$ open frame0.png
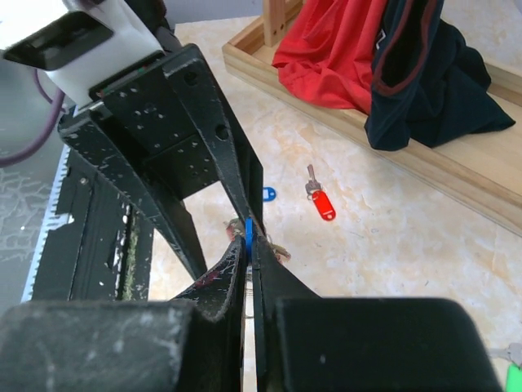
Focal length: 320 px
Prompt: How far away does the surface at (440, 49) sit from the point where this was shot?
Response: 47.9 centimetres

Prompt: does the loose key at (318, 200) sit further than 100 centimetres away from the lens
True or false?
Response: false

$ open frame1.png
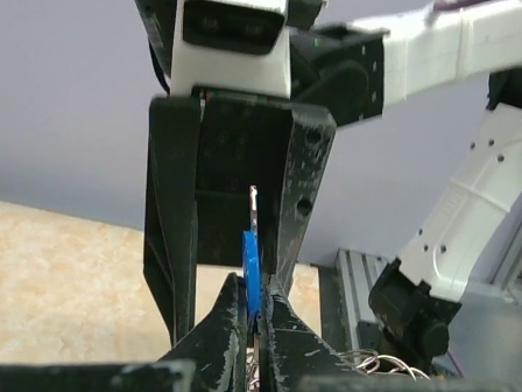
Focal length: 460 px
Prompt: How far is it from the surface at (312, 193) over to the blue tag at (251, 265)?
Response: 9.5 centimetres

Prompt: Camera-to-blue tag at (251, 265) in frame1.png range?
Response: 12.7 centimetres

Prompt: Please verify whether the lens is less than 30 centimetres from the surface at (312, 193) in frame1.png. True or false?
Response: true

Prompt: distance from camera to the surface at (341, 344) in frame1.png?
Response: 61.6 centimetres

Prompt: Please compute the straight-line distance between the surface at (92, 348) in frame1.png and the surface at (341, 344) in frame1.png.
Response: 32.4 centimetres

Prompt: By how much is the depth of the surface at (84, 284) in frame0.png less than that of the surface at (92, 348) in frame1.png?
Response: 8.3 centimetres

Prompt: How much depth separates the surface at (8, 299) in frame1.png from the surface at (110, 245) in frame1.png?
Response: 15.6 centimetres

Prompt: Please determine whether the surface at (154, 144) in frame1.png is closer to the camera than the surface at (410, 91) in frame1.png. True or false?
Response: true

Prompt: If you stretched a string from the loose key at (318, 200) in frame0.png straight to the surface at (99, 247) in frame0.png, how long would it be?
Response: 31.9 centimetres

